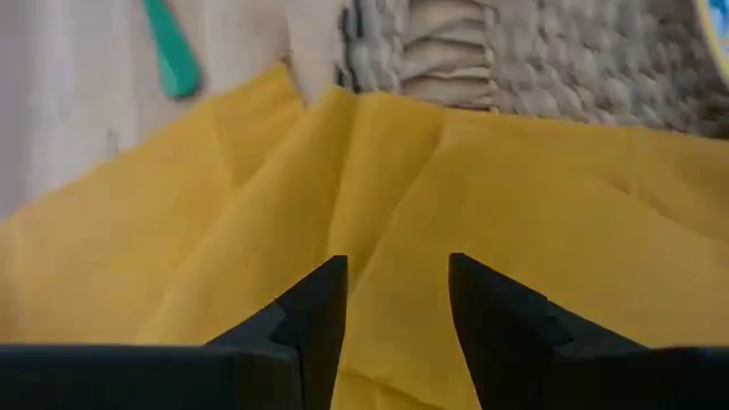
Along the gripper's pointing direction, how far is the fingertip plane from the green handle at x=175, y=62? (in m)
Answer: about 0.101 m
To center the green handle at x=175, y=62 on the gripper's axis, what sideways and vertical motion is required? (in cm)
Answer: left: 10.7 cm and up: 6.2 cm
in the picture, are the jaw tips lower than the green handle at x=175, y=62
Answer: yes
